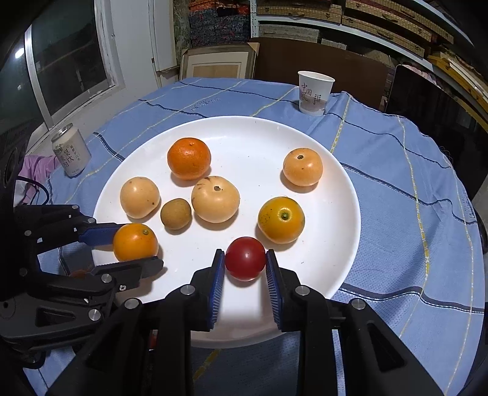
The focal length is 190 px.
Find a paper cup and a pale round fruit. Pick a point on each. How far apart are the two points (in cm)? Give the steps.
Paper cup: at (316, 86), depth ≈ 27.1 cm
Pale round fruit: at (216, 199), depth ≈ 14.6 cm
Gap across the image ≈ 26.3 cm
Depth gap = 27.1 - 14.6 = 12.5 cm
Total distance = sqrt(gap across the image^2 + depth gap^2) = sqrt(26.3^2 + 12.5^2) = 29.1 cm
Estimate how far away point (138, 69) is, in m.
0.918
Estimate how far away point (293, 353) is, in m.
0.106
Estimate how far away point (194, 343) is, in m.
0.086
